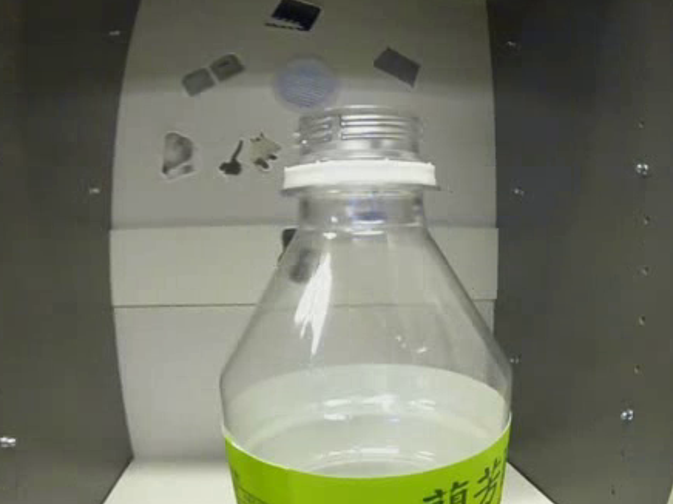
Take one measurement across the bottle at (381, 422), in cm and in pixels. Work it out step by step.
True size ≈ 5.8 cm
Edges: (222, 406), (507, 436)
Size in pixels = √((507 - 222)² + (436 - 406)²) = 287 px
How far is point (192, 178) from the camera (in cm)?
39.0
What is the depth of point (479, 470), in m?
0.090
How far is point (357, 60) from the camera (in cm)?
41.1
